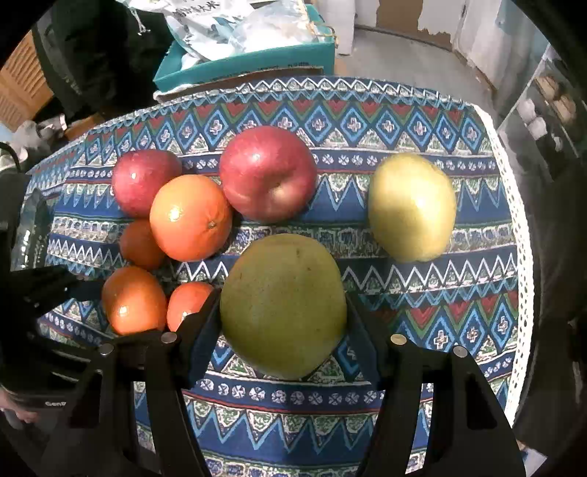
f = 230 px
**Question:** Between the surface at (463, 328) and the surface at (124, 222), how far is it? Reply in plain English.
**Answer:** That's roughly 351 mm.

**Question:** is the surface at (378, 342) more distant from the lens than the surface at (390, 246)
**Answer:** Nope

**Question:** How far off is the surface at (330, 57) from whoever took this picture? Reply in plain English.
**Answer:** 303 mm or so.

